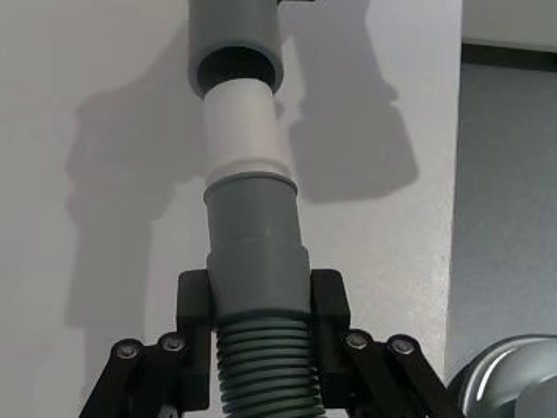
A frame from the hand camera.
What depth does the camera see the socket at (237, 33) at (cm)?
About 19.4 centimetres.
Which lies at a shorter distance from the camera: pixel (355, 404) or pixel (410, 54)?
Pixel (355, 404).
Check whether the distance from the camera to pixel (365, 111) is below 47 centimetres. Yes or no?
Yes.
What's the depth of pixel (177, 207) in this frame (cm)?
About 27.7 centimetres.
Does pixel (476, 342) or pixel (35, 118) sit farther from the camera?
Pixel (476, 342).
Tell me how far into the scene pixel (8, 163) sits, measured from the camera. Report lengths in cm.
About 27.6 centimetres.
